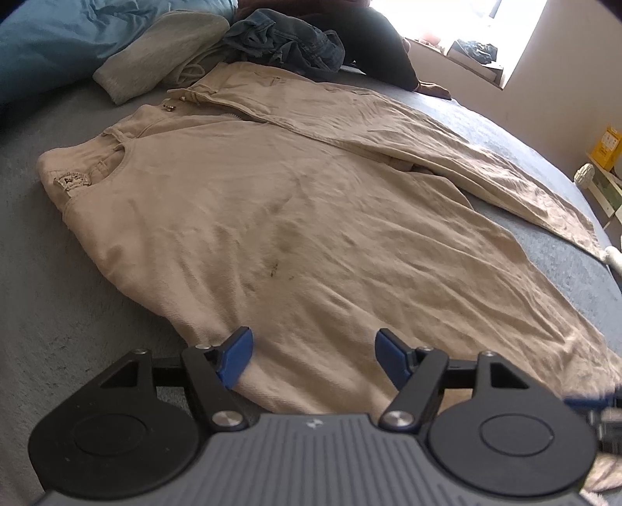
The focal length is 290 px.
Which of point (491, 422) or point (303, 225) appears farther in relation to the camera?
point (303, 225)

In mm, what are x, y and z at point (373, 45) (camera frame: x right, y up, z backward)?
(139, 535, -545)

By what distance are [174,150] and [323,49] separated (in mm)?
414

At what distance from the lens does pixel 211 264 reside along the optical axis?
15.2 cm

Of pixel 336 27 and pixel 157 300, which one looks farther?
pixel 336 27

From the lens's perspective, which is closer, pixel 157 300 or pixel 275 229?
pixel 157 300

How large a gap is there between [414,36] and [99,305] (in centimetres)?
190.3

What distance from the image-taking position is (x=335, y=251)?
19.3 centimetres

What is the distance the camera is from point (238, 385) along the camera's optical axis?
0.441ft

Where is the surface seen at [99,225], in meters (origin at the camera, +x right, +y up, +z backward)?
(-0.137, 0.024, -0.143)

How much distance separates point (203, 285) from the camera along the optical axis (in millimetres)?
143

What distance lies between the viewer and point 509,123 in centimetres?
115.2

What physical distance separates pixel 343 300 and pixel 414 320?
5.1 cm

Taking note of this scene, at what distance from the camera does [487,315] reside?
19.2 cm

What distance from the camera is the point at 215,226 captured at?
0.552ft

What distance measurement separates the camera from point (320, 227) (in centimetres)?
20.1

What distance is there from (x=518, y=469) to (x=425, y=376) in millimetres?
43
